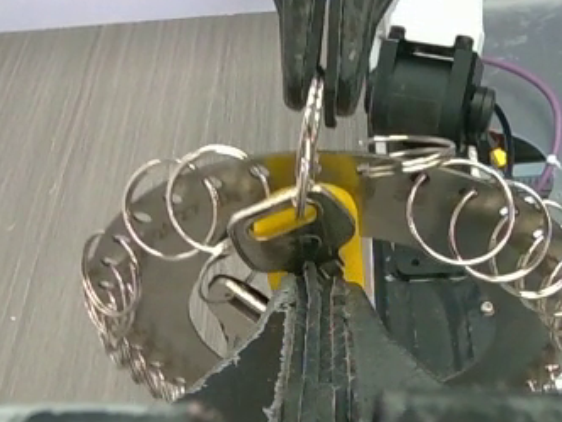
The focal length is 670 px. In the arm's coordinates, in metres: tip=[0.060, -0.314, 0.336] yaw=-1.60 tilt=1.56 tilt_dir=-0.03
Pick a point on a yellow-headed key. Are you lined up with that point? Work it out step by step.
Yellow-headed key: pixel (290, 222)
Spot straight below the gripper: (321, 293)
Offset right in the image ≈ -0.004 m
Offset up in the image ≈ 0.006 m
Image right, in the arm's axes = (cos(yaw), sin(yaw)) = (cos(-1.60), sin(-1.60)) = (-0.029, -1.000)
Image up, in the arm's axes = (-sin(yaw), cos(yaw)) = (1.000, -0.029)
Move = offset right * image right + offset up * image up = -0.004 * (-0.029, -1.000) + 0.006 * (1.000, -0.029) = (0.006, 0.004) m
Target = tip + move = (0.060, -0.314) + (0.006, 0.004) = (0.066, -0.310) m
Length of the move = sqrt(0.006^2 + 0.004^2) = 0.007 m
Lined up (within 0.02 m)? 0.007 < 0.02, so yes
